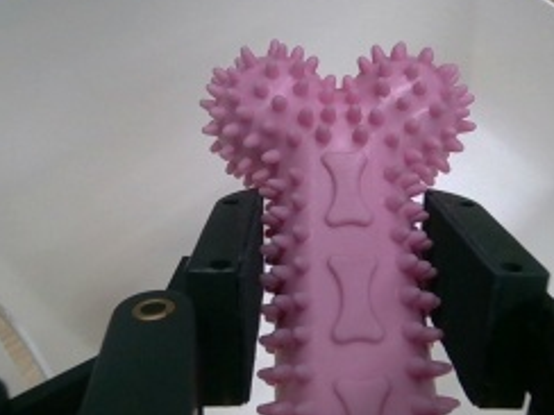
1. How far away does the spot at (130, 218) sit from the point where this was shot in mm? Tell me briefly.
224 millimetres from the camera.
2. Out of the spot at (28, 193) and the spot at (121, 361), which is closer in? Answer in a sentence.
The spot at (121, 361) is closer to the camera.
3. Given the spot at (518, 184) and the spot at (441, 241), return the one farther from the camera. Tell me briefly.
Farther: the spot at (518, 184)
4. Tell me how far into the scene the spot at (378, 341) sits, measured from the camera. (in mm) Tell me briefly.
Close to 78 millimetres.
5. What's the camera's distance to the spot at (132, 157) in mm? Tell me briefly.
Estimated at 200 millimetres.
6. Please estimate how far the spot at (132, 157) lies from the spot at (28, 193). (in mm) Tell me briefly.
Estimated: 43 millimetres.
